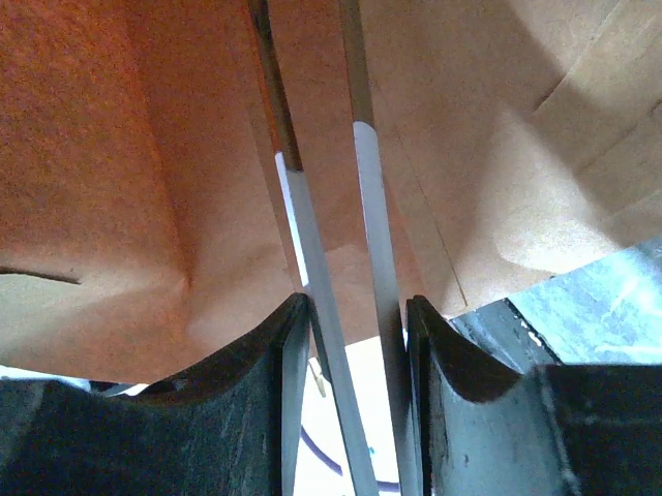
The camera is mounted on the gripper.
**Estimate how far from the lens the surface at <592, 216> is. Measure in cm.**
Around 13.4 centimetres.

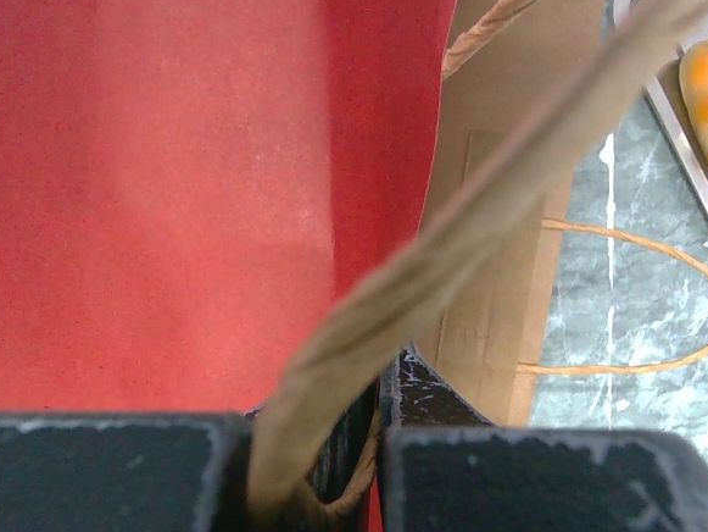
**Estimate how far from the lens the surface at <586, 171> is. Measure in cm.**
Around 32.7 centimetres.

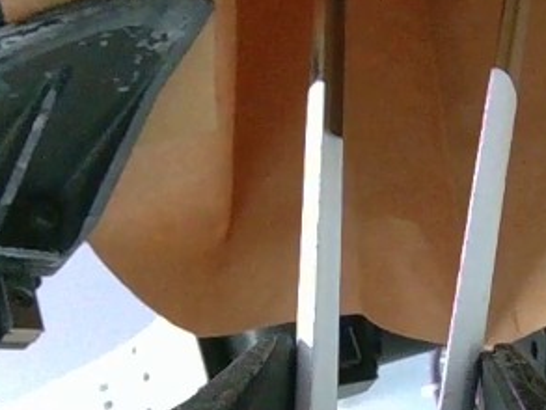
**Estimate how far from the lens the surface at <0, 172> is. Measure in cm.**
Around 20.9 centimetres.

